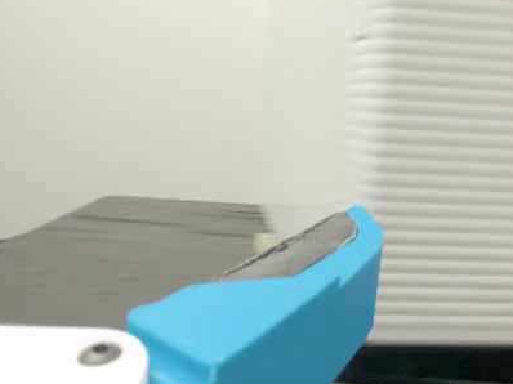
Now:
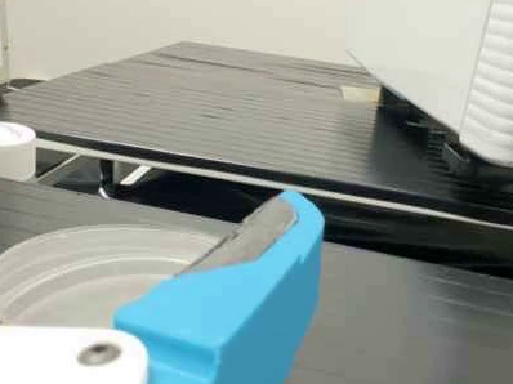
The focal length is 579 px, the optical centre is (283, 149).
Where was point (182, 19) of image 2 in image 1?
[112, 169]
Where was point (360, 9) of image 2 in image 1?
[267, 163]
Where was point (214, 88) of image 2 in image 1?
[128, 252]
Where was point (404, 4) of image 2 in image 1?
[293, 168]
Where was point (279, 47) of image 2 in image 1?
[209, 187]
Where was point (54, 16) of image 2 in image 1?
out of view
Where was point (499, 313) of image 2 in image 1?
out of view
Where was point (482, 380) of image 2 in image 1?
out of view
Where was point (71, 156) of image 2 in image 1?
out of view
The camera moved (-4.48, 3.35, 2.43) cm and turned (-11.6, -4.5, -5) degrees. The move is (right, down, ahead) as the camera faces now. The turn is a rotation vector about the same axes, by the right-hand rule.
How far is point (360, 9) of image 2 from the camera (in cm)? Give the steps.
Same point in image 1: (267, 163)
Lens distortion: small
Corrected for the turn = (267, 163) rotated by (11.6, 4.5, 5) degrees = (317, 45)
Shift in x = 317 - 360 = -43 px
Pixels from centre = 317 - 283 = 34 px
Depth = (focal length · move right - pixels from centre · move ahead) / shift = (579 · (-4.48) - 34 · 2.43) / (-43) = (-2593.92 - 82.62) / (-43) = -2676.54 / (-43) = 62.2 cm
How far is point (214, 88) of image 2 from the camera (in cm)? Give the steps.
Same point in image 1: (128, 252)
Lens distortion: small
Corrected for the turn = (128, 252) rotated by (11.6, 4.5, 5) degrees = (175, 122)
Shift in x = 175 - 214 = -39 px
Pixels from centre = 175 - 283 = -108 px
Depth = (focal length · move right - pixels from centre · move ahead) / shift = (579 · (-4.48) - (-108) · 2.43) / (-39) = (-2593.92 - (-262.44)) / (-39) = -2331.48 / (-39) = 59.8 cm
